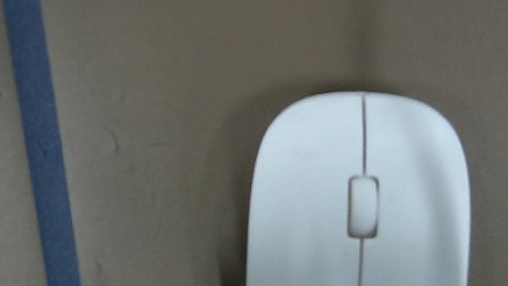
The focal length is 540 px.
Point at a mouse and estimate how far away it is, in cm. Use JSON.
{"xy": [359, 216], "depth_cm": 13.3}
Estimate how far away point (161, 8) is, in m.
0.141
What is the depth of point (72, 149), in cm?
15.1
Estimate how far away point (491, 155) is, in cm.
15.1
